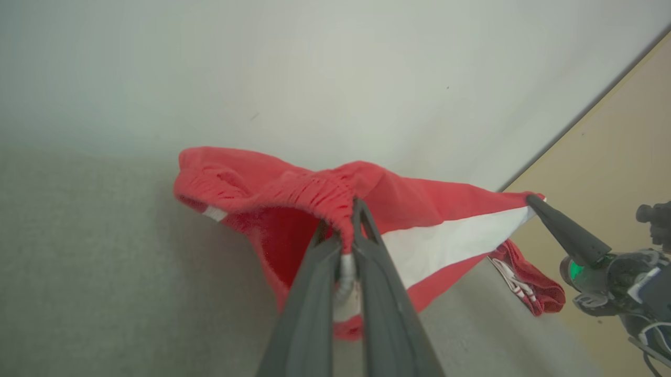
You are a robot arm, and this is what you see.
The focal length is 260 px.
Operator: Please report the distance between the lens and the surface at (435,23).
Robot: 45.4 centimetres
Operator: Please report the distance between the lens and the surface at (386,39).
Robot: 43.2 centimetres
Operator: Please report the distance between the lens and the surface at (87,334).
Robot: 9.7 centimetres
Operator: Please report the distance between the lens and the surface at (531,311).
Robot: 39.6 centimetres
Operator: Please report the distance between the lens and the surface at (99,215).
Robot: 13.9 centimetres
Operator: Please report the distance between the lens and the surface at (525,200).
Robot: 27.9 centimetres
